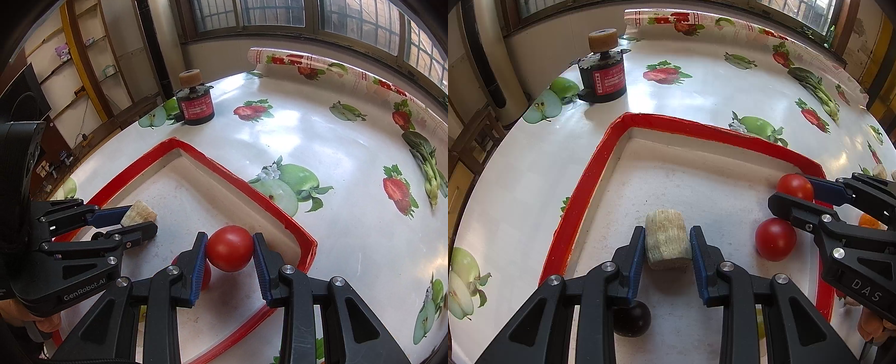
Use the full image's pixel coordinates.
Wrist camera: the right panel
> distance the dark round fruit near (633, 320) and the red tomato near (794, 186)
138 millimetres
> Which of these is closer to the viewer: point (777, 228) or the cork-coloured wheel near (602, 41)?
point (777, 228)
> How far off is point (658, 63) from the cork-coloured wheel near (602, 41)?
145 millimetres
